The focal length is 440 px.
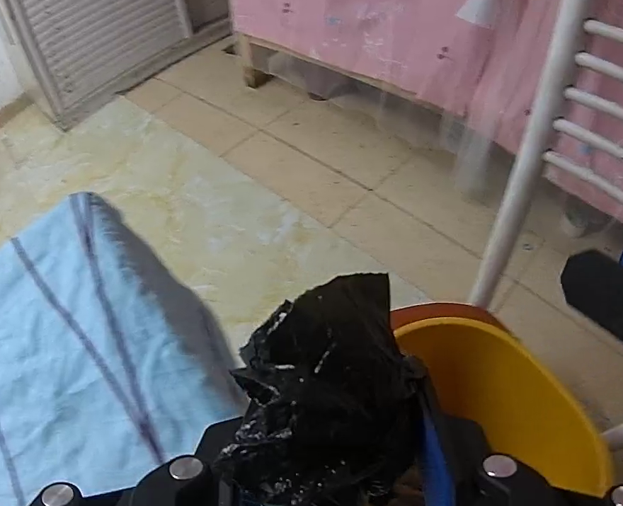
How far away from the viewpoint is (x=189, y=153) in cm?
147.9

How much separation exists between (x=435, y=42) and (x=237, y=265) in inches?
31.41

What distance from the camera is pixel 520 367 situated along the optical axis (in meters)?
0.295

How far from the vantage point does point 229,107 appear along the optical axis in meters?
1.627

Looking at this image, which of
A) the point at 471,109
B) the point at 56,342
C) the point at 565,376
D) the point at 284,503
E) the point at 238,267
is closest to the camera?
the point at 284,503

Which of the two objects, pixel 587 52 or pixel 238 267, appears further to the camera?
pixel 238 267

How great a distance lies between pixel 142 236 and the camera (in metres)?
1.265

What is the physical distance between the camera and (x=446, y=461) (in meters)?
0.077

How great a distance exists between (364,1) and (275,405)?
49.82 inches

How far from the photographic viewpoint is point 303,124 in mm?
1513

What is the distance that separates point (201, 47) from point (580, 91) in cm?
205.3

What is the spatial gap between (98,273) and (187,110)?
62.72 inches

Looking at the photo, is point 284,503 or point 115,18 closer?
point 284,503

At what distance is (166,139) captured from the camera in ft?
5.075

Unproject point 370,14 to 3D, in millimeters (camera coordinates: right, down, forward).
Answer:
(157, -685, 1103)

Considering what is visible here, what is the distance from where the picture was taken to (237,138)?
1500 mm

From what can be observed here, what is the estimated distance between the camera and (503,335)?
29.8 centimetres

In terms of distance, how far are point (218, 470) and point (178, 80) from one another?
201.4 cm

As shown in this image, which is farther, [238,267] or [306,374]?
[238,267]

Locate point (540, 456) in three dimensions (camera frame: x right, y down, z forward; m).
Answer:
(0.194, 0.173, 0.305)

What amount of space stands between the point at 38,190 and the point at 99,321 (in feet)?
5.344

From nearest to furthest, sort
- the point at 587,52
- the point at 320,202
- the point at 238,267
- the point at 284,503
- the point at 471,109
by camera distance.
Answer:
the point at 284,503, the point at 587,52, the point at 471,109, the point at 238,267, the point at 320,202

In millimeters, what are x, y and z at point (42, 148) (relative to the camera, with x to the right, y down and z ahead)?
(-1212, -480, 1644)
